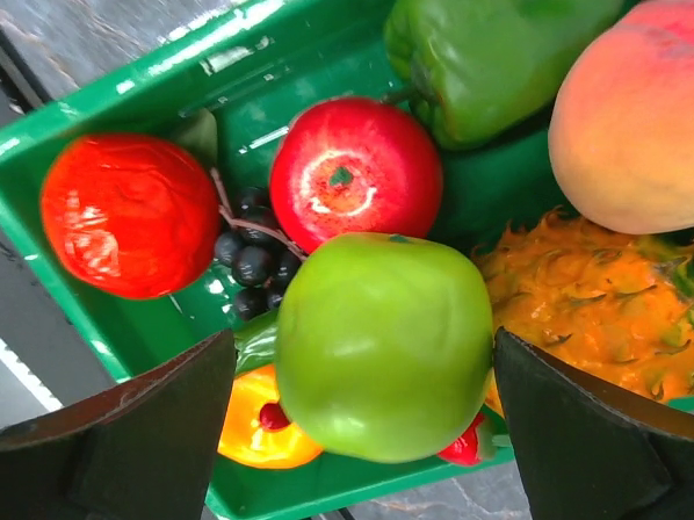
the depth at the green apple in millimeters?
131 mm

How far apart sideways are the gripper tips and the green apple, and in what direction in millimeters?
right 7 mm

